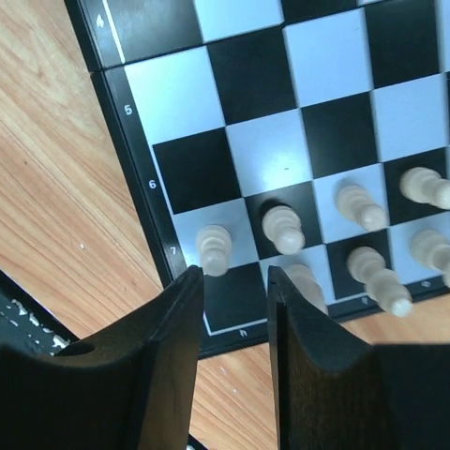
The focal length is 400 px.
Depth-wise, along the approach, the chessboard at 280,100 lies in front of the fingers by 2.5 inches.
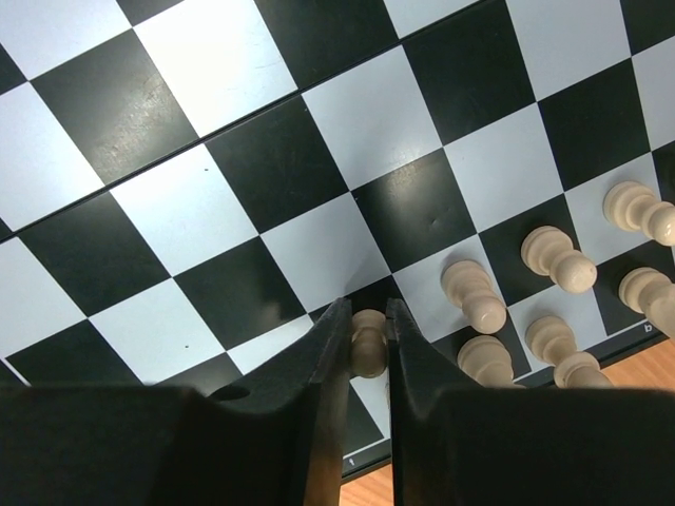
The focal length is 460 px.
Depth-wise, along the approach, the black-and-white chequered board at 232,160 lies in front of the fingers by 0.9 inches.
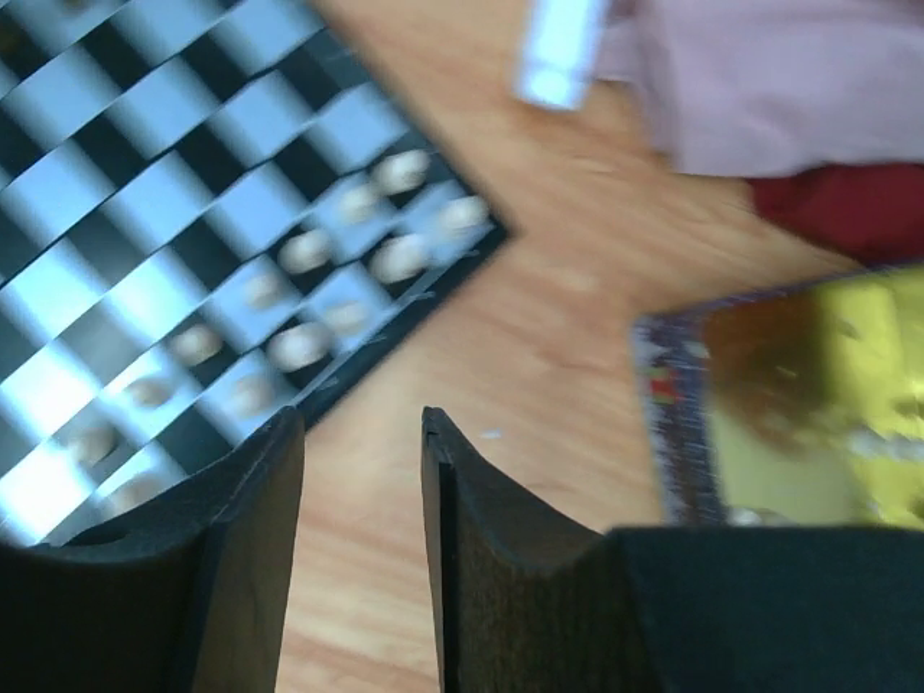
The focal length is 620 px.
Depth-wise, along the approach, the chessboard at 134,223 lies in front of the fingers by 5.7 inches.
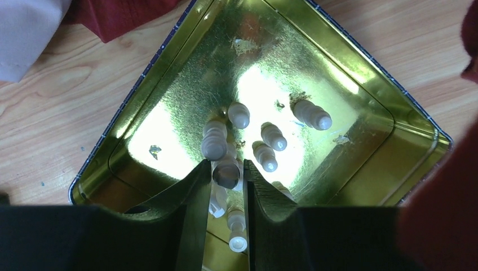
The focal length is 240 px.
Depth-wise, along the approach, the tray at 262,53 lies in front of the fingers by 2.9 inches.
